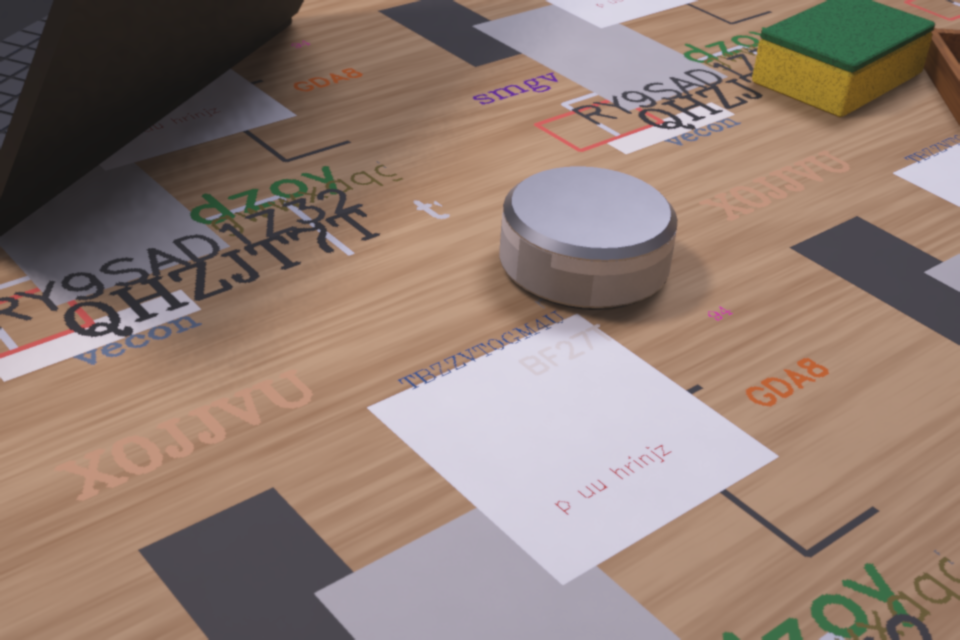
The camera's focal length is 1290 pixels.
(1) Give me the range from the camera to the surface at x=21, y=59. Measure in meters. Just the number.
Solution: 0.770
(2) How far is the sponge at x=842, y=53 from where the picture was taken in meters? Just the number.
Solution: 0.788
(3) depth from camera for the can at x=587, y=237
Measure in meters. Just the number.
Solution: 0.599
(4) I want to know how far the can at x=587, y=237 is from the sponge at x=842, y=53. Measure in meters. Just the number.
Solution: 0.284
